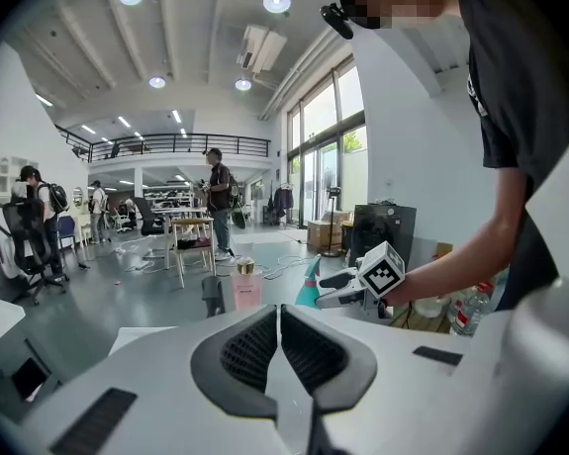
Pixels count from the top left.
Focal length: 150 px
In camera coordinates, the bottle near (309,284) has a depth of 37 cm.
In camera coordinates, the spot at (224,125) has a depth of 542 cm.
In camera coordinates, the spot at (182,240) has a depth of 134 cm.
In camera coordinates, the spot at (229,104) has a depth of 524 cm.
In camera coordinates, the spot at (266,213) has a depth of 643 cm.
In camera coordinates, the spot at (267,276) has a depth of 177 cm.
